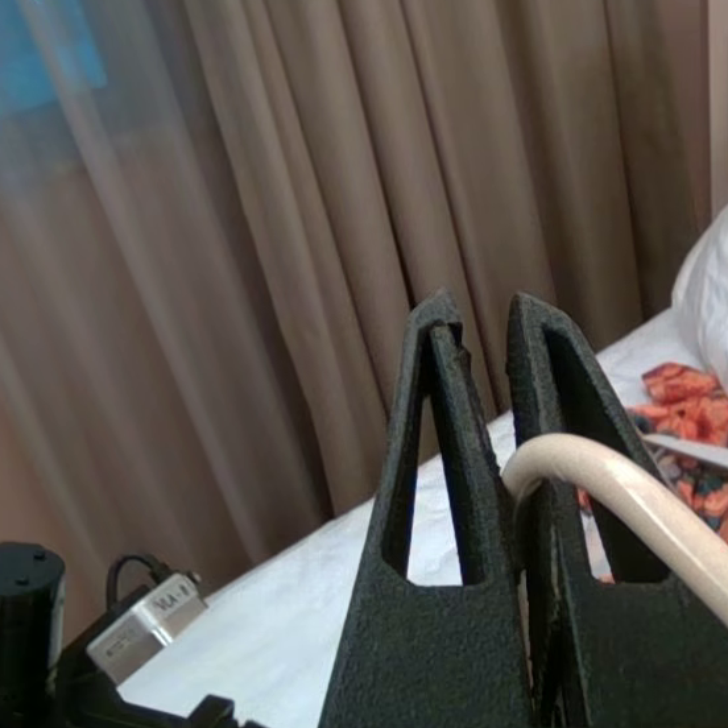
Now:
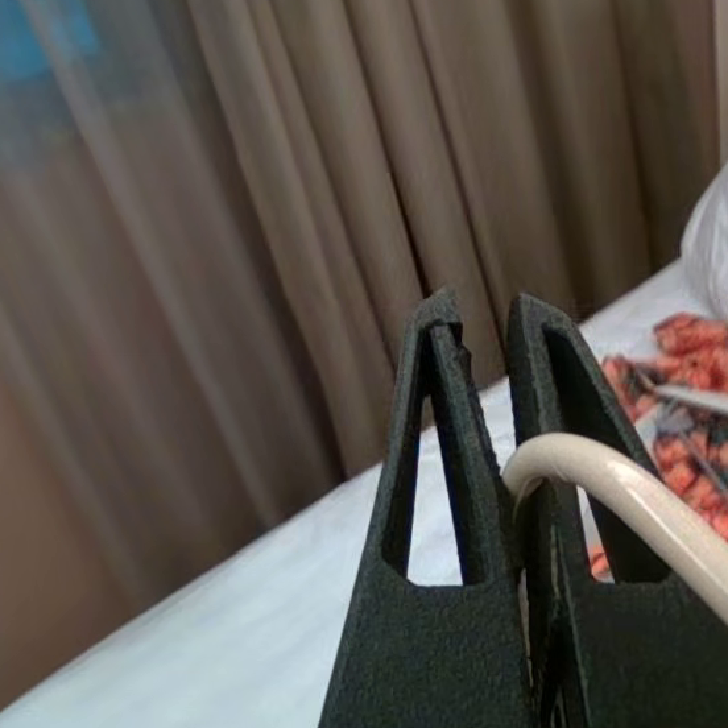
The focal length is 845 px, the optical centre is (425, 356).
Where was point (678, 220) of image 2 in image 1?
[670, 270]
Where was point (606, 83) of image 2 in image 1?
[601, 134]
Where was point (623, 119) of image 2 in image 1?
[617, 169]
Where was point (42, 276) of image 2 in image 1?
[39, 303]
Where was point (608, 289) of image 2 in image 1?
[600, 336]
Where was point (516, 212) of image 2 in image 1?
[510, 257]
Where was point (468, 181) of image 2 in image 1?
[464, 224]
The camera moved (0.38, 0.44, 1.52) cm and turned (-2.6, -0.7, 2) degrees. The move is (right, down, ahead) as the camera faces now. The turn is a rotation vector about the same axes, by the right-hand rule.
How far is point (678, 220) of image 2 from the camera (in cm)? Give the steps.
Same point in image 1: (670, 270)
Lens distortion: small
With the camera's turn undone = (670, 270) rotated by (2.6, 0.7, -2) degrees = (679, 222)
Disparity in y = 222 − 220 = 2 px, too small to triangulate
Estimated depth ≈ 208.6 cm
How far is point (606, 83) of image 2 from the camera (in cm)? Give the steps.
Same point in image 1: (601, 134)
Lens distortion: small
With the camera's turn undone = (601, 134) rotated by (2.6, 0.7, -2) degrees = (606, 86)
Disparity in y = 86 − 83 = 3 px, too small to triangulate
Estimated depth ≈ 197.8 cm
